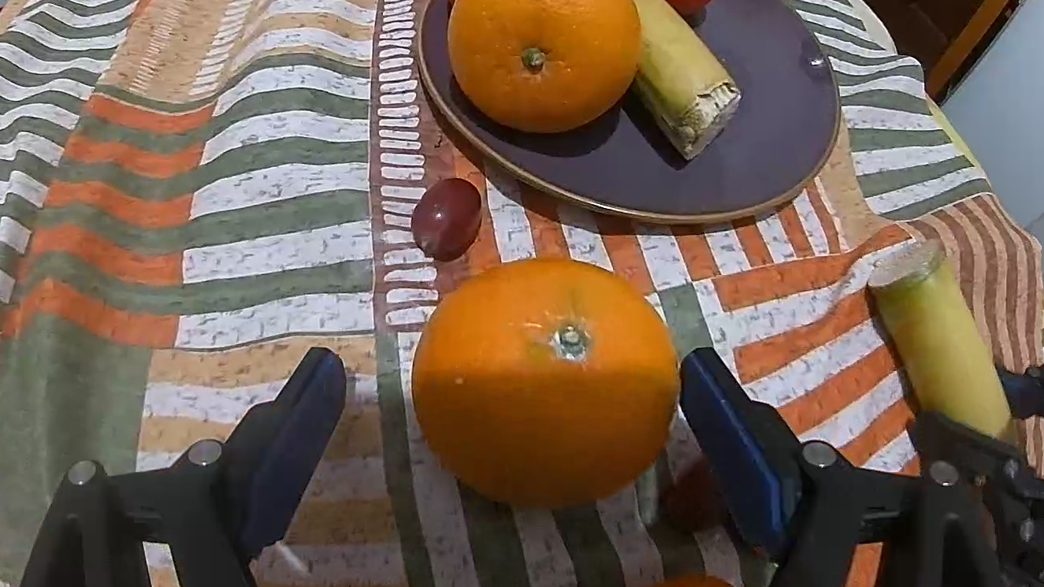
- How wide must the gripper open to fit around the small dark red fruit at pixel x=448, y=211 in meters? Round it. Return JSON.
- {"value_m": 0.02}
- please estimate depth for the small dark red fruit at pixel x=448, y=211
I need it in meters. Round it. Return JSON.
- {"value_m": 0.15}
